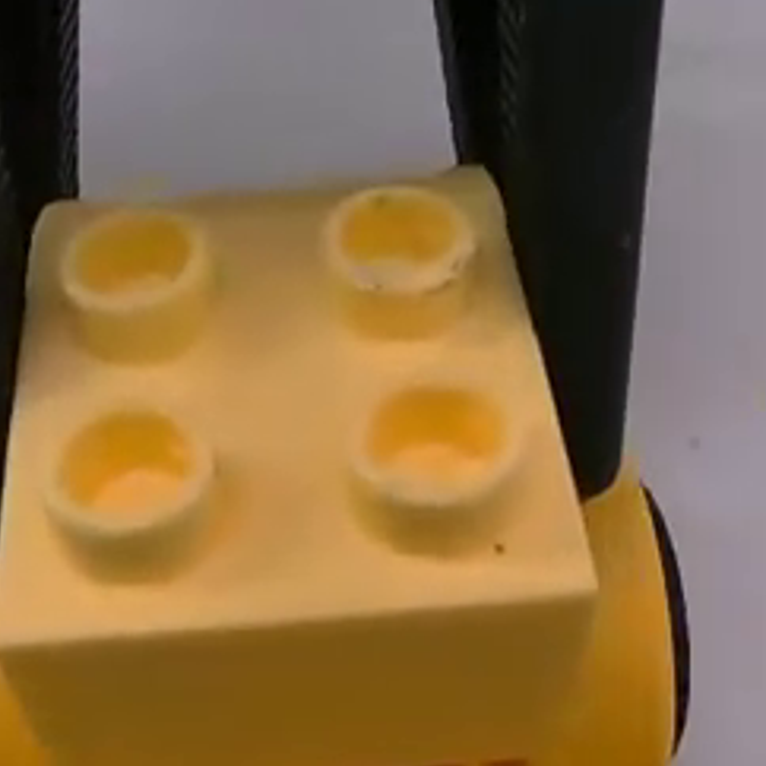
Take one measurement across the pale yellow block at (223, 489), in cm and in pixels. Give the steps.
True span ≈ 3.3 cm
Endpoints: (3, 507), (568, 461)
Span in pixels = √((568 − 3)² + (507 − 461)²) = 567 px
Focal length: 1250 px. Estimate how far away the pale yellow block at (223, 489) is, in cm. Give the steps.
Depth = focal length × true span / span in pixels = 1250 × 3.3 / 567 = 7.3 cm
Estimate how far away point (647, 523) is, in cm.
9.1
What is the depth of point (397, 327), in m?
0.08
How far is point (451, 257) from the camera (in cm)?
7.8
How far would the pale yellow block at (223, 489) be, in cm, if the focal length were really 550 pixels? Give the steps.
Depth = focal length × true span / span in pixels = 550 × 3.3 / 567 = 3.2 cm
